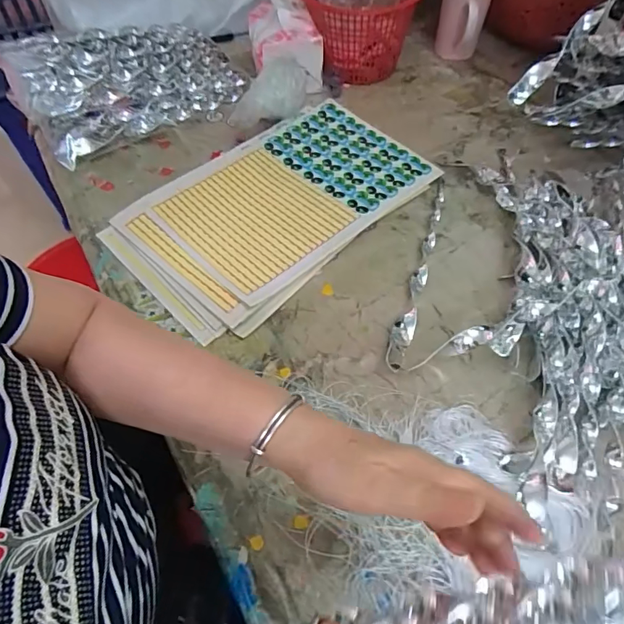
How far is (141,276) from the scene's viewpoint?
545 millimetres

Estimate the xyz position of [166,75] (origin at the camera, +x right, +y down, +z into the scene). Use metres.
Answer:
(-0.210, -0.341, 0.703)

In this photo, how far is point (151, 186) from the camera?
24.87 inches

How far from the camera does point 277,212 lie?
1.939 ft

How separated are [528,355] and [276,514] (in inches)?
11.76

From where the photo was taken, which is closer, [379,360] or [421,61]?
[379,360]

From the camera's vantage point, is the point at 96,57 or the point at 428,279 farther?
the point at 96,57

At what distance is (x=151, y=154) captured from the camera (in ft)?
2.211

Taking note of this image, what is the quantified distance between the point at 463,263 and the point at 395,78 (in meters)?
0.401

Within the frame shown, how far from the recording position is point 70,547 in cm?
25.2

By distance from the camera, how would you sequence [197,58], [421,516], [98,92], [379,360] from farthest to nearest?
1. [197,58]
2. [98,92]
3. [379,360]
4. [421,516]

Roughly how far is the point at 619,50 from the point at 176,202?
55.0 cm

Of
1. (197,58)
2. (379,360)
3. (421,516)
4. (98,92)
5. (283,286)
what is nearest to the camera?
(421,516)

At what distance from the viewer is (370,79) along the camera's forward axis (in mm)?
782

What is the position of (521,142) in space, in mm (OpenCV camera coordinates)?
(299, -241, 674)

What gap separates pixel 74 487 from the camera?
263 millimetres

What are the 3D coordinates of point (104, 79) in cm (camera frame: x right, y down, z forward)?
(-28.3, -31.6, 66.4)

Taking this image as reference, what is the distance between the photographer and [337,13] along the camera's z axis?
67.3 cm

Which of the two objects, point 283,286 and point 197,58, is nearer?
point 283,286

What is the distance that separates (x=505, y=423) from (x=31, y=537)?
1.256 ft

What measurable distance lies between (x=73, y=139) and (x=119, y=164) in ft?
0.219

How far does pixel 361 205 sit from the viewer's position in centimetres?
58.3

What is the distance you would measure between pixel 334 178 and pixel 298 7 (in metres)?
0.294
